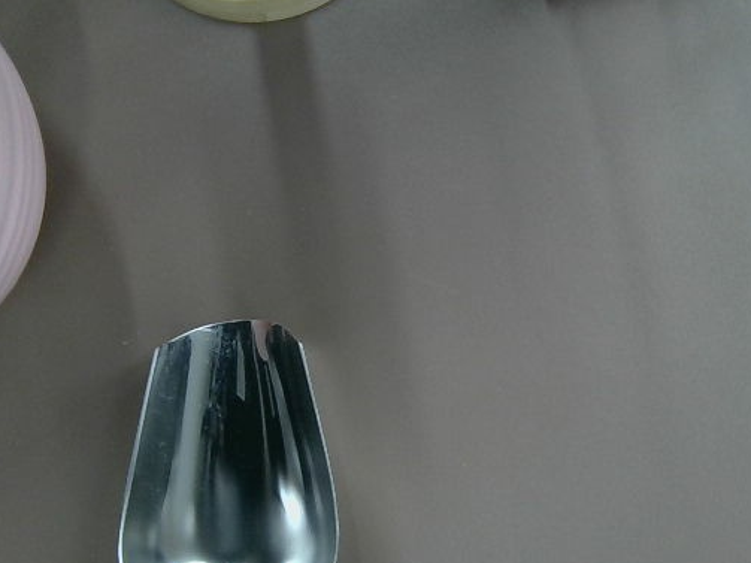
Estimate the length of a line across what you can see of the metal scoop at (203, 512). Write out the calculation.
Real size ~ 9.5 cm
Opposite edges: (123, 512), (335, 512)
Apparent size = 335 - 123 = 212 px
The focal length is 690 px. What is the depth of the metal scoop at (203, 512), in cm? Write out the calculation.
Distance from the camera = focal length * real size / apparent size = 690 * 9.5 / 212 = 30.9 cm
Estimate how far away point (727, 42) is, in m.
0.328
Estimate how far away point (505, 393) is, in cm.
33.4
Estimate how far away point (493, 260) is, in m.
0.334
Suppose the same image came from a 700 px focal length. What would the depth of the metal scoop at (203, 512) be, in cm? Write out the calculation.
Distance from the camera = focal length * real size / apparent size = 700 * 9.5 / 212 = 31.4 cm
